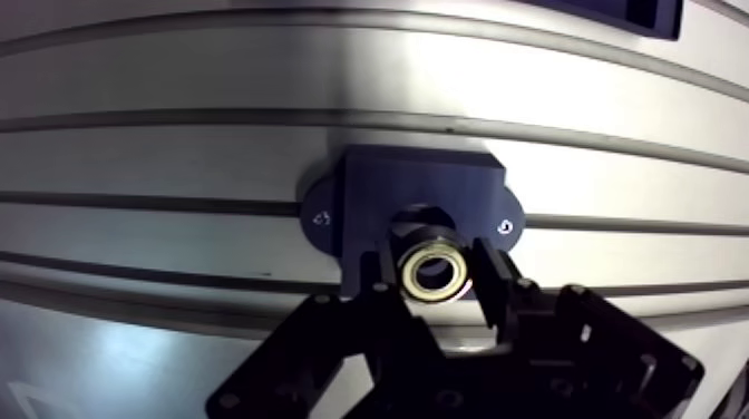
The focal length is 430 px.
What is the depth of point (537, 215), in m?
0.231
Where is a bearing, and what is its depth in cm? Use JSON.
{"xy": [418, 273], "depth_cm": 18.0}
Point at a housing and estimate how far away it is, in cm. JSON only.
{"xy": [424, 184], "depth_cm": 19.4}
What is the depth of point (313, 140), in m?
0.210
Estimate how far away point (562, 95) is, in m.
0.197
